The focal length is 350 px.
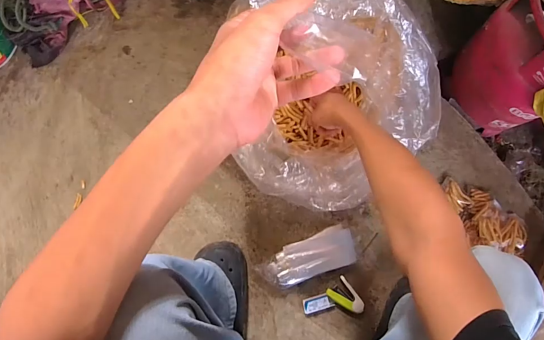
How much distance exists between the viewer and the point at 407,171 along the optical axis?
0.329m

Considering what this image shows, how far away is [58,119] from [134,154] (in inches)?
28.68

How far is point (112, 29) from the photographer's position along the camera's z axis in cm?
79.1

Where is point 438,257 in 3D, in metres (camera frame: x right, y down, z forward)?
(0.146, 0.074, 0.268)

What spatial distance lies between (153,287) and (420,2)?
0.764 meters

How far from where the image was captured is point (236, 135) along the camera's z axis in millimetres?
230

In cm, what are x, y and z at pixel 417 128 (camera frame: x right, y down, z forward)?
(24.1, -6.7, 53.1)

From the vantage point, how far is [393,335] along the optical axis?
1.050 ft

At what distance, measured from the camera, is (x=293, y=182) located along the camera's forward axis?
528 mm

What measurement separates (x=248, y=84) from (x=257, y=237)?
21.06 inches

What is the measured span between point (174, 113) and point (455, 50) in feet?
2.619

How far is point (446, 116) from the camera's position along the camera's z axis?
0.745m

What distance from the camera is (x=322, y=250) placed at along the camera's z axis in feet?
2.182

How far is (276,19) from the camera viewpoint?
0.212 metres

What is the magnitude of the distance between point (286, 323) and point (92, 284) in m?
0.574

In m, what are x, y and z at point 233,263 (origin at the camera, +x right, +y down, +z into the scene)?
(-0.071, 0.178, 0.641)

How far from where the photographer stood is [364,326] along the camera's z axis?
0.688m
